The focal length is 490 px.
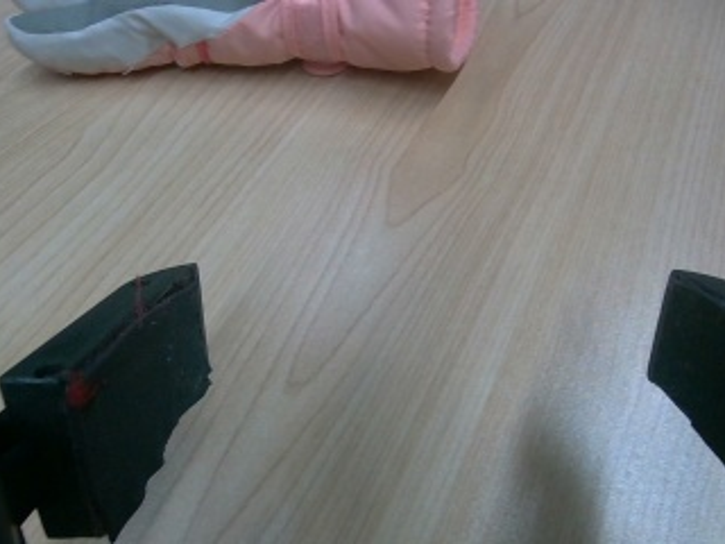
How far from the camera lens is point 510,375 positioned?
0.413 ft

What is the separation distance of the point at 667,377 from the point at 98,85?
23.2 cm

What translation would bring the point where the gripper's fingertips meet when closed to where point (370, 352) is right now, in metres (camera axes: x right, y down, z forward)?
(-0.012, 0.014, 0.020)

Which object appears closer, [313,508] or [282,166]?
[313,508]

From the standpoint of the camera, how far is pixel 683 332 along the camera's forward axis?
8.2 cm

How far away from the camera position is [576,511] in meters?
0.107

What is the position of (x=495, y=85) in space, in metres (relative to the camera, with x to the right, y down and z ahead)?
(0.052, -0.073, 0.190)

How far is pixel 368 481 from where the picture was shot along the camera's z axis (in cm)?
11.5

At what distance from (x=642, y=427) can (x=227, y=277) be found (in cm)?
12.0

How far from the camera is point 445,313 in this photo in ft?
0.451

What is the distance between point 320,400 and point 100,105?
0.160 m

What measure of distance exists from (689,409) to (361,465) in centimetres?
7.1

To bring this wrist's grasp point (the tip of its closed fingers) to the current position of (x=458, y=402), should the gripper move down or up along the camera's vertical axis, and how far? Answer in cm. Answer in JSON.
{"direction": "down", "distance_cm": 2.5}

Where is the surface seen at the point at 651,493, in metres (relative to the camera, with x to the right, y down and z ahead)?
(0.065, 0.050, 0.108)

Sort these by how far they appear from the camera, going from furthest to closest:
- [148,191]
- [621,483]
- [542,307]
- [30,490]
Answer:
[148,191], [542,307], [621,483], [30,490]

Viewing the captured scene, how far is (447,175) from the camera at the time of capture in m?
0.166

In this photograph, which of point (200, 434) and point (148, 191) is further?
point (148, 191)

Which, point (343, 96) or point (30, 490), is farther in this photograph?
point (343, 96)

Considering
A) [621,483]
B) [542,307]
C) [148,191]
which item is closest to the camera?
[621,483]

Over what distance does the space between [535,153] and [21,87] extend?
0.217 m

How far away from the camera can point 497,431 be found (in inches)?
4.66

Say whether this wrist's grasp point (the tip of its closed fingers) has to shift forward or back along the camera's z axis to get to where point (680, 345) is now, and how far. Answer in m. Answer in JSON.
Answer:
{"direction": "back", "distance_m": 0.030}

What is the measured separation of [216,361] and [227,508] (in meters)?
0.038

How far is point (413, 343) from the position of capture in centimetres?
13.4

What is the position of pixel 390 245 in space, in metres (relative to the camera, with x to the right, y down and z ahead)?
(0.009, -0.008, 0.152)

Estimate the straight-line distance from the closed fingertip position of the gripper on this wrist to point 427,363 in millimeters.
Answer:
24

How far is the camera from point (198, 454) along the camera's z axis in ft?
0.403
